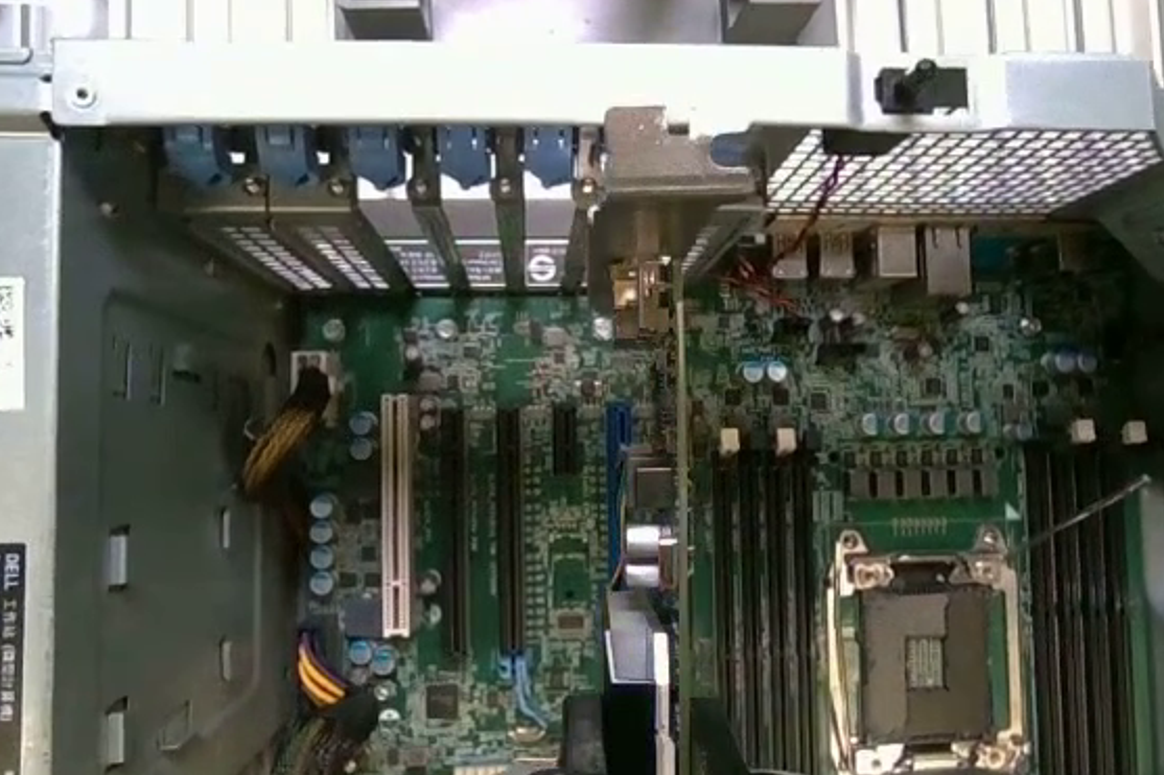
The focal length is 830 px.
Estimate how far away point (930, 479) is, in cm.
31.0
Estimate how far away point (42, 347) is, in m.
0.16
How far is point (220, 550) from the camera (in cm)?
23.9
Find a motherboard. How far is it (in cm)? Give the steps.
Position in the image: (893, 623)
Endpoints: (304, 596), (1135, 556)
Size in pixels = sqrt((1135 - 304)^2 + (596 - 556)^2) = 832 px
Real size: about 31.7 cm
Distance = focal length * real size / size in pixels = 830 * 31.7 / 832 = 31.6 cm
